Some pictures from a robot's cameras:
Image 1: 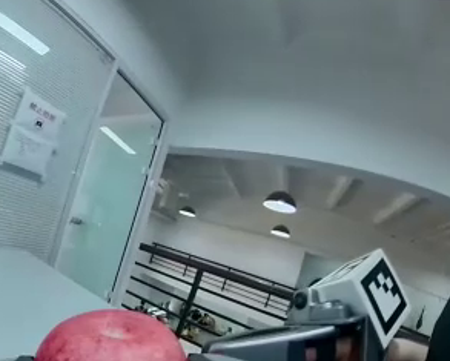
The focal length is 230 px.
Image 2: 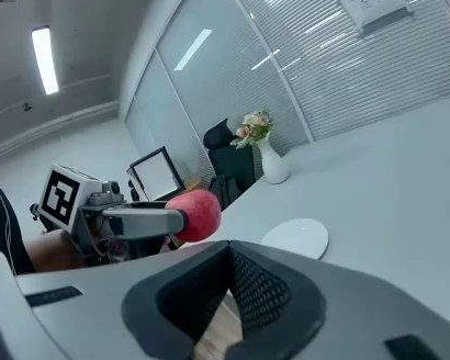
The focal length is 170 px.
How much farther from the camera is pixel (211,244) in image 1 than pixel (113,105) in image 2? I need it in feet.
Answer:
11.2 feet
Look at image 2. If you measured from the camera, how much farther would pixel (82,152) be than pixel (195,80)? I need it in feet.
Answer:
4.8 feet
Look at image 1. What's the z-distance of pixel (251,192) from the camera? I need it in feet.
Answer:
21.4 feet
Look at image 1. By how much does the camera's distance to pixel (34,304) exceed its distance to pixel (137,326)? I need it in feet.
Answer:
1.3 feet
